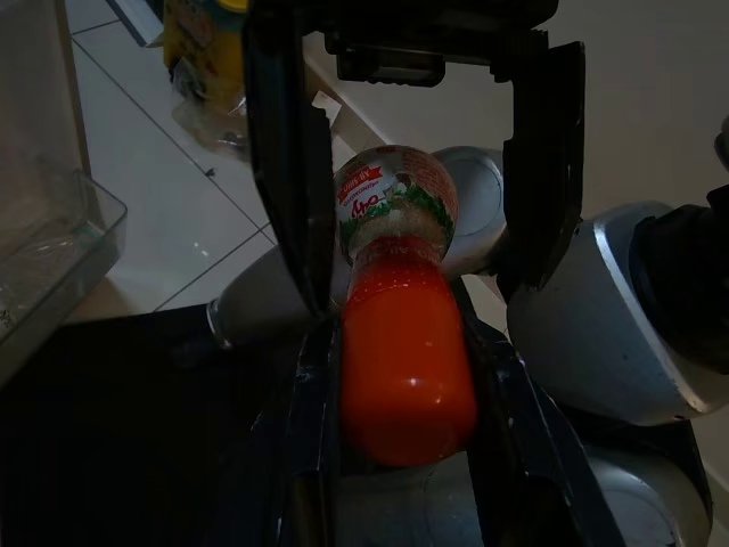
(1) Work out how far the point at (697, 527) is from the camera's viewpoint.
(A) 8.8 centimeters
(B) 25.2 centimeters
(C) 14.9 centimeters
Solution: B
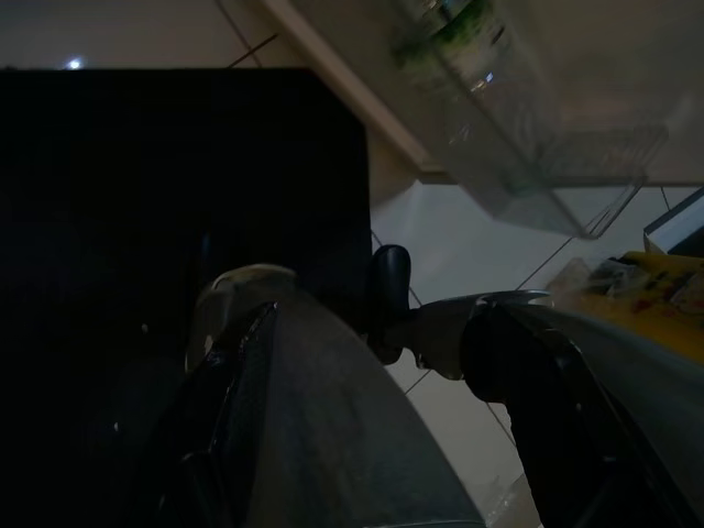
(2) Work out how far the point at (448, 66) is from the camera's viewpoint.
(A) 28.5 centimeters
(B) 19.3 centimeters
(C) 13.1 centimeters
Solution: A
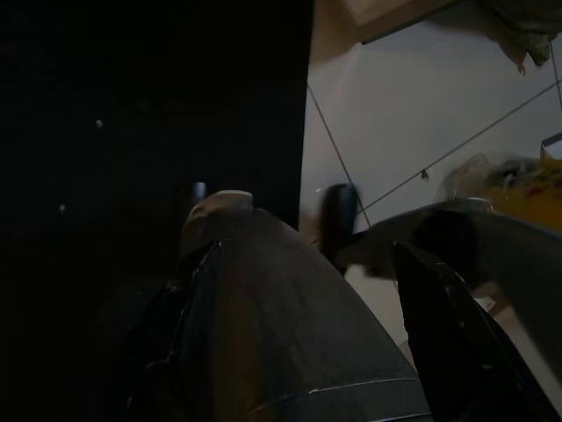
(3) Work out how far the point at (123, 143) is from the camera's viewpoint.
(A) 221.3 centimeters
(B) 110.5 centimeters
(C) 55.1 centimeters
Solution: C
